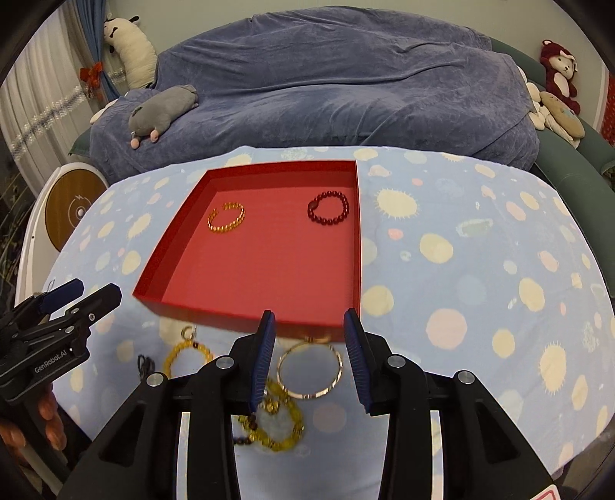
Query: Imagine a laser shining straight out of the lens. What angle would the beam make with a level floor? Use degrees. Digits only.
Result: 51
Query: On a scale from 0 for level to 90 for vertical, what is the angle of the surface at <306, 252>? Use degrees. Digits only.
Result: 1
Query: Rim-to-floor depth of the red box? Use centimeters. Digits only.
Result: 4.5
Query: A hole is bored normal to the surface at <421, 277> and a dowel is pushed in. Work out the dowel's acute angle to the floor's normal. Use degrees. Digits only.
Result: 0
